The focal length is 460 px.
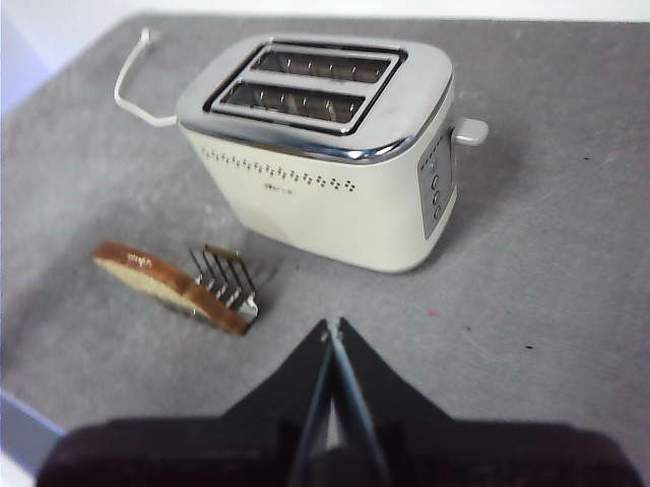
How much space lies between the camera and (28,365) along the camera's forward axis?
51.1 cm

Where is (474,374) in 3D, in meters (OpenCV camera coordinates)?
(0.124, 0.117, 0.402)

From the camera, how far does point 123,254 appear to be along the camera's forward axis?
38.6cm

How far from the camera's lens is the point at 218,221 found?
23.05 inches

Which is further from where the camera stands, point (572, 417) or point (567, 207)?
point (567, 207)

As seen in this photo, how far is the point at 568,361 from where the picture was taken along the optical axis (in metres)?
0.393

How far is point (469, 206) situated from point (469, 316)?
138 mm

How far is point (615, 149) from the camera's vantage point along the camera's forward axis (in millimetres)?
518

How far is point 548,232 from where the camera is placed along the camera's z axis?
1.548 feet

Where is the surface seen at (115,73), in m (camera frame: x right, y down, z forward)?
(-0.420, -0.325, 0.887)

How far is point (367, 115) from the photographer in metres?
0.364

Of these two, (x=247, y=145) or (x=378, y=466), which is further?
(x=247, y=145)

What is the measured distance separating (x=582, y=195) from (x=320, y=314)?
0.306 meters

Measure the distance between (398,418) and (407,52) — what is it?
1.248 ft

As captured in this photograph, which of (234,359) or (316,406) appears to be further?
(234,359)

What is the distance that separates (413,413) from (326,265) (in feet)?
1.404

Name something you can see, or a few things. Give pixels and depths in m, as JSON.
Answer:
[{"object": "toaster", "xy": [325, 161], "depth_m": 0.358}, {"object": "bread", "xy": [161, 282], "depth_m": 0.377}, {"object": "rack", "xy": [225, 279], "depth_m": 0.516}]

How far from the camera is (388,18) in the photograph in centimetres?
79.6
